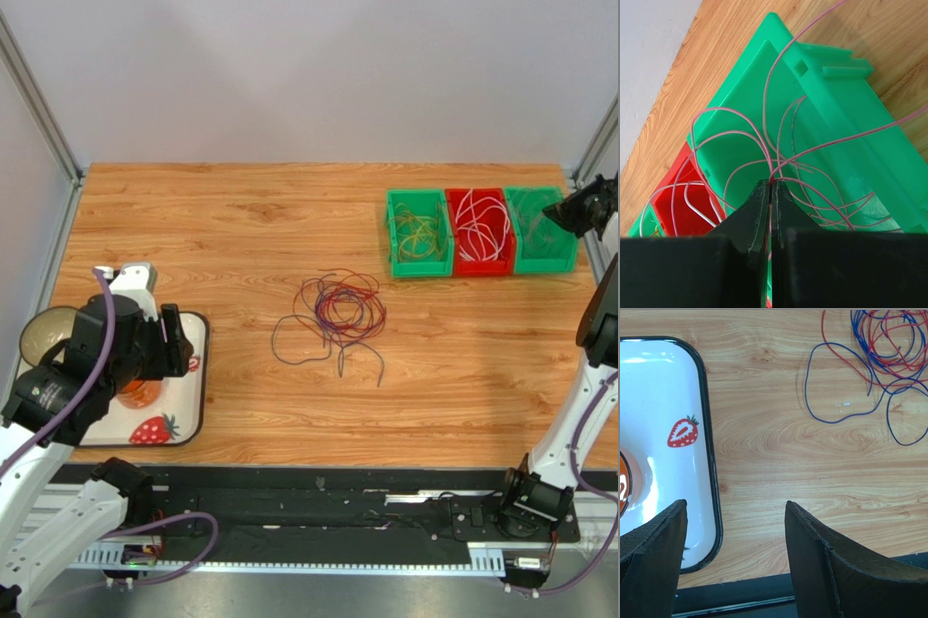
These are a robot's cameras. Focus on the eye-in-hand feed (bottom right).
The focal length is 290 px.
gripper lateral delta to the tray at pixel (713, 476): left by 0.03 m
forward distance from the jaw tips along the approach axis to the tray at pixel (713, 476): 0.13 m
